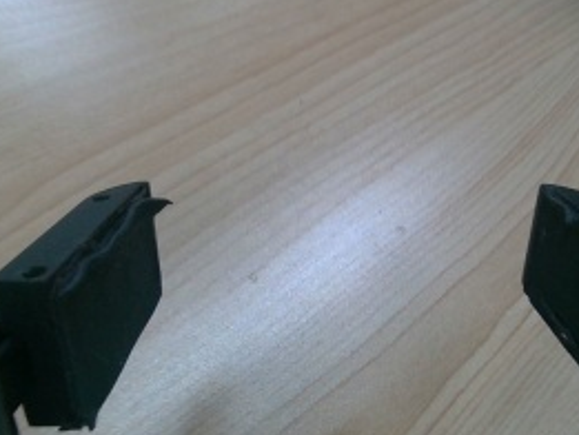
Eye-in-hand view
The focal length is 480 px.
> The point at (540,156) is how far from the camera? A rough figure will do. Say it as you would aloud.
eight inches
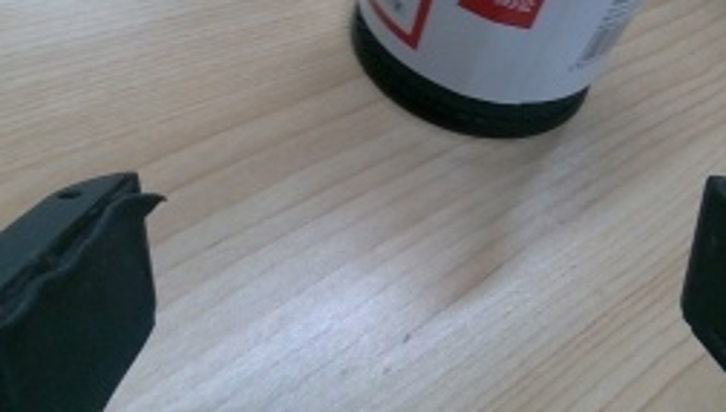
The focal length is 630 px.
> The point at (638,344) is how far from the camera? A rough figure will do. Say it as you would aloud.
six inches
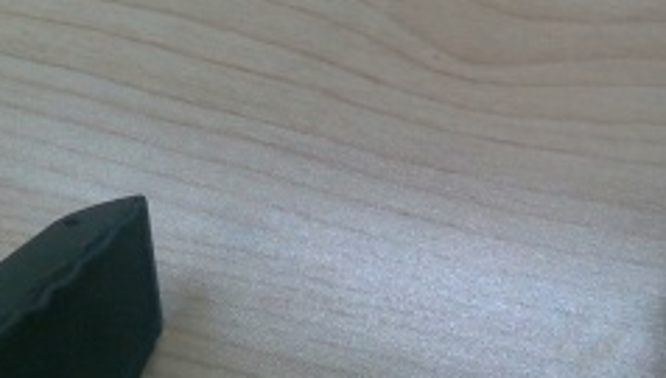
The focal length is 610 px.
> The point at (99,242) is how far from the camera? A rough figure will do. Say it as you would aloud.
three inches
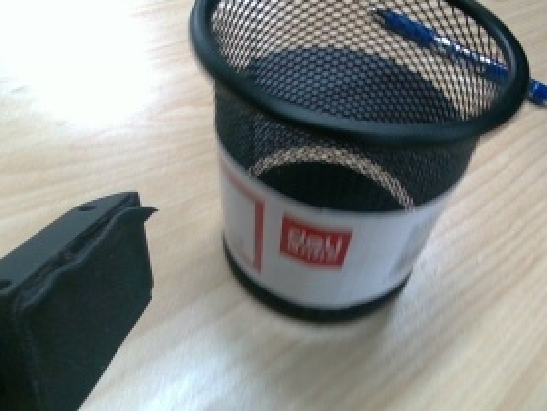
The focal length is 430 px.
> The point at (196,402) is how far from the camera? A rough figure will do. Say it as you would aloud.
six inches
